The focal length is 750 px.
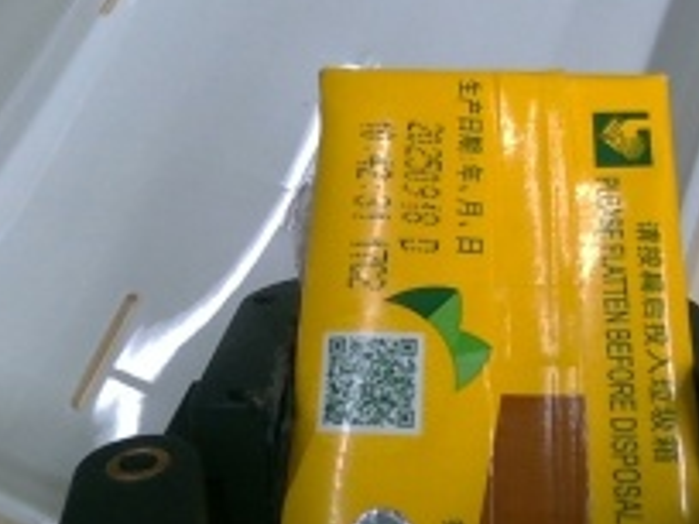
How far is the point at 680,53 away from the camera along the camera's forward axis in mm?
233

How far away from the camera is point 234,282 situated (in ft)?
0.718

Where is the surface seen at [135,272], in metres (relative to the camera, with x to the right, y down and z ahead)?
(-0.062, 0.003, 0.221)

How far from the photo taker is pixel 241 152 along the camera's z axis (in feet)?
0.764

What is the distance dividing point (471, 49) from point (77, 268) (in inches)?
5.51

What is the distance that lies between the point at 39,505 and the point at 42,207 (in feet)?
0.308

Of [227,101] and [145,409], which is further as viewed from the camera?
[227,101]

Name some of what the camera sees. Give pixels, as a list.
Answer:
- yellow drink carton (495, 395)

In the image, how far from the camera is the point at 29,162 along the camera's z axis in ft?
0.767

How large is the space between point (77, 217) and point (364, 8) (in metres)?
0.113

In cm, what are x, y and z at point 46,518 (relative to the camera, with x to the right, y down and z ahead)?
(-6.7, 5.7, 16.7)

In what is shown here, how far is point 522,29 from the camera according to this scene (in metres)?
0.245

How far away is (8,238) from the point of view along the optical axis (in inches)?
8.90

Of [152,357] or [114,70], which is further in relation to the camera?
[114,70]

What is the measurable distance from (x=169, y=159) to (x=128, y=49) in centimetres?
4.2

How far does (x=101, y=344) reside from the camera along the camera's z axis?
214 millimetres

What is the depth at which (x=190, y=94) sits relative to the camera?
0.240 metres
